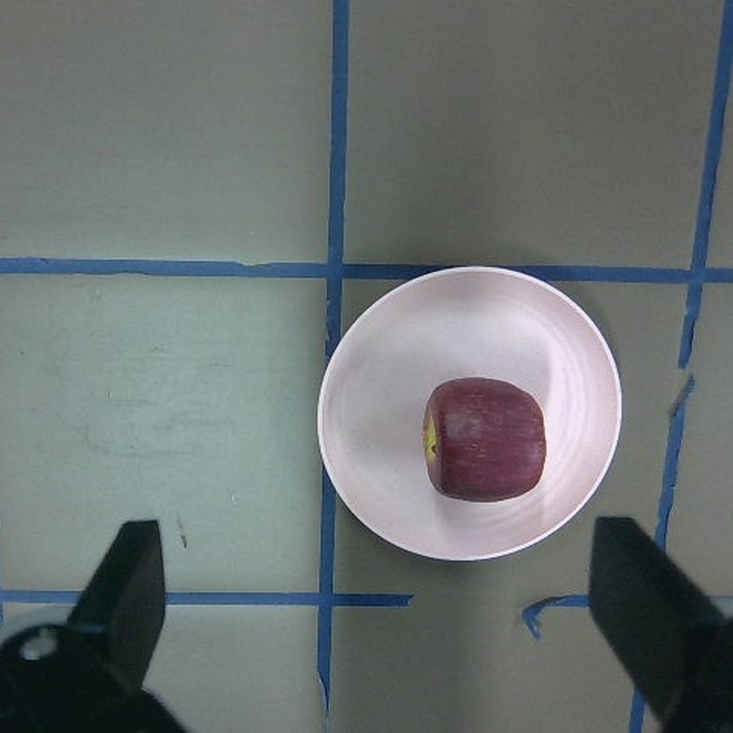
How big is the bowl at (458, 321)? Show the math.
True size ≈ 19.6 cm
Opposite edges: (318, 413), (620, 413)
Apparent size = 620 − 318 = 302 px
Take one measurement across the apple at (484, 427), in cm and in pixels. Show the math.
True size ≈ 7.2 cm
Opposite edges: (484, 379), (484, 501)
Apparent size = 501 − 379 = 122 px
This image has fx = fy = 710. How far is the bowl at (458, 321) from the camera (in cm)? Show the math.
Depth = focal length × true size / apparent size = 710 × 19.6 / 302 = 46.1 cm
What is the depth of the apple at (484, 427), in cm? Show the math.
Depth = focal length × true size / apparent size = 710 × 7.2 / 122 = 41.9 cm
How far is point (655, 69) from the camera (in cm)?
44.4
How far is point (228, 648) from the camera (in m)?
0.526
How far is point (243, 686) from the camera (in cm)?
53.3
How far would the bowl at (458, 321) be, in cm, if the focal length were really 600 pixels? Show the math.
Depth = focal length × true size / apparent size = 600 × 19.6 / 302 = 38.9 cm
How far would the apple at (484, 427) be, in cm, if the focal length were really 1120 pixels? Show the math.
Depth = focal length × true size / apparent size = 1120 × 7.2 / 122 = 66.1 cm
